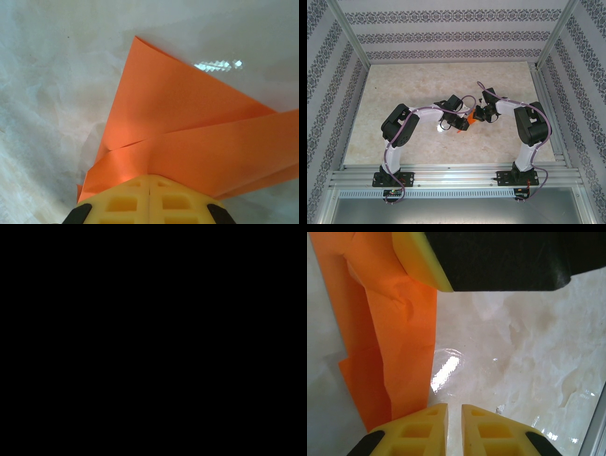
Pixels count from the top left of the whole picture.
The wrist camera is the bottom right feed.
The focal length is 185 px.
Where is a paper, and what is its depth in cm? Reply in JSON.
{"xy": [400, 348], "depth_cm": 8.7}
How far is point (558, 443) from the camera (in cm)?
17.9
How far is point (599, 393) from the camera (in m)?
0.230
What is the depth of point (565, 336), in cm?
17.7
